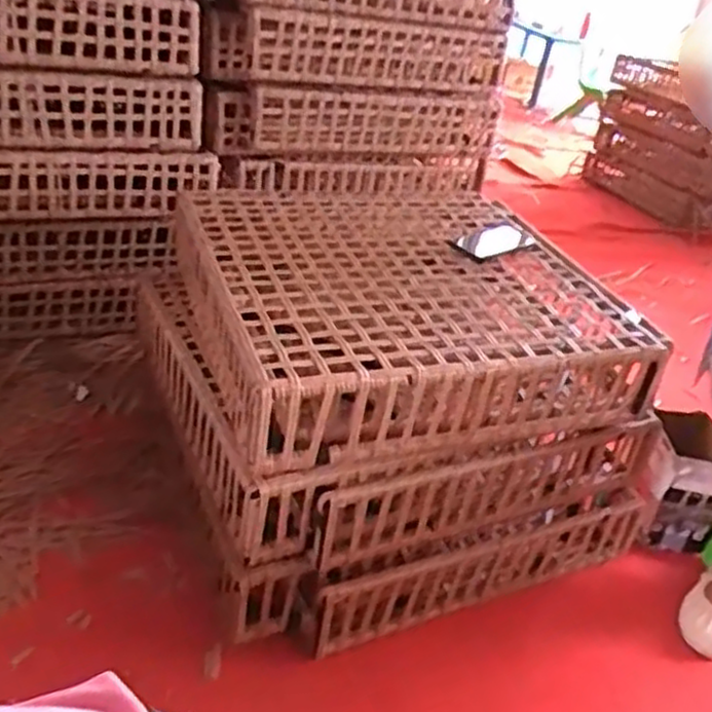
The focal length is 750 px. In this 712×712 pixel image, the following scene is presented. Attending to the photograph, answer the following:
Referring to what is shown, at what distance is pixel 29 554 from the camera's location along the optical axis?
1.218m

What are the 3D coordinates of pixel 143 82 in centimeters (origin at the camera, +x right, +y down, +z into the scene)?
(-41.4, -53.3, 148.2)

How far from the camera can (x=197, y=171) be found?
5.382 feet

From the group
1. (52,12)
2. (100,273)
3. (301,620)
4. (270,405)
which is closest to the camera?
(270,405)

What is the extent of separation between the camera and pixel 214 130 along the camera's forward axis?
162.0 centimetres

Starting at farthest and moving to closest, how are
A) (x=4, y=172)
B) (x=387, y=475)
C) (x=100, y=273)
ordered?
(x=100, y=273), (x=4, y=172), (x=387, y=475)

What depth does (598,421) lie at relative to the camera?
1156 millimetres

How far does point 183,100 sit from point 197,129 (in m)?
0.075

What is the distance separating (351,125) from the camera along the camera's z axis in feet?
5.623

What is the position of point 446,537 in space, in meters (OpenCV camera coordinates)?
(0.138, 0.277, 1.152)

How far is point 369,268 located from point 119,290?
784 millimetres

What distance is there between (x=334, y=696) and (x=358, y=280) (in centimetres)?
59.2

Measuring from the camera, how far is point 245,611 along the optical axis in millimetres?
1102

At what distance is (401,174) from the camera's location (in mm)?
1855

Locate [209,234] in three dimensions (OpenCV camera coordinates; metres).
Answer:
(-0.244, -0.202, 1.268)

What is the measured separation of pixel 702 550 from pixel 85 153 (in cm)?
140.1

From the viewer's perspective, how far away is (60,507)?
1337 mm

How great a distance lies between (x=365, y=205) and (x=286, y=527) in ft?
2.148

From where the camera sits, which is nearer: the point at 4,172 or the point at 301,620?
the point at 301,620

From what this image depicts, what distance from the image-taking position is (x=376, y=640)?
3.741 ft

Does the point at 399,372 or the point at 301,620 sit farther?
the point at 301,620

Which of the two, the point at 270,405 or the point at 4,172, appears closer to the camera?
the point at 270,405

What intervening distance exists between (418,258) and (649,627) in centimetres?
71.4
